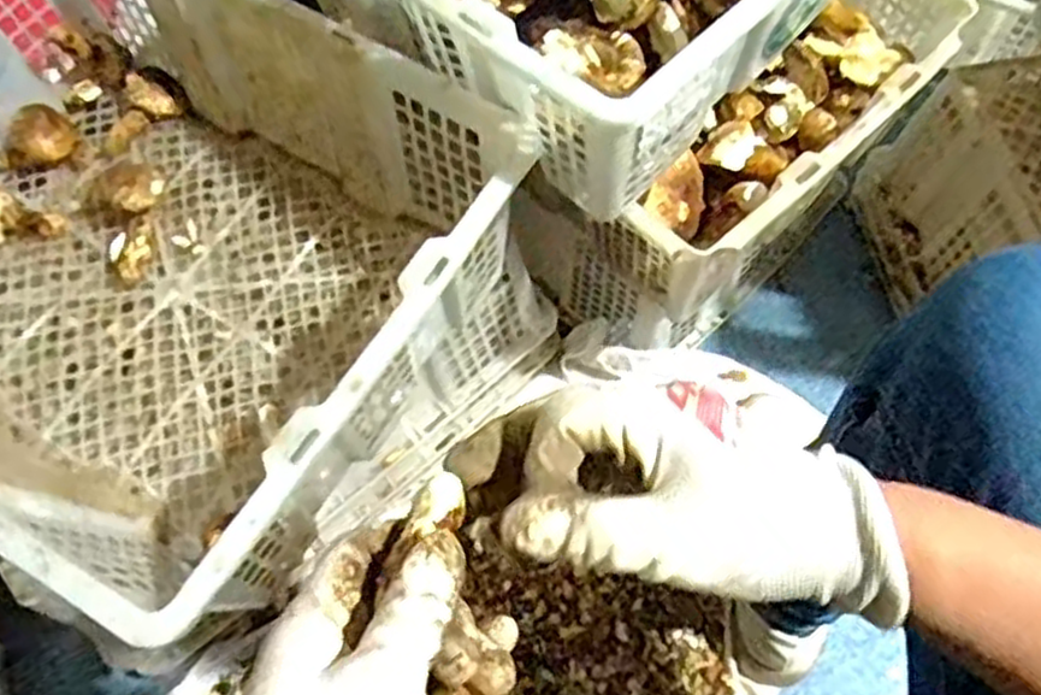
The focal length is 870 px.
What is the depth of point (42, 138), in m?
0.695
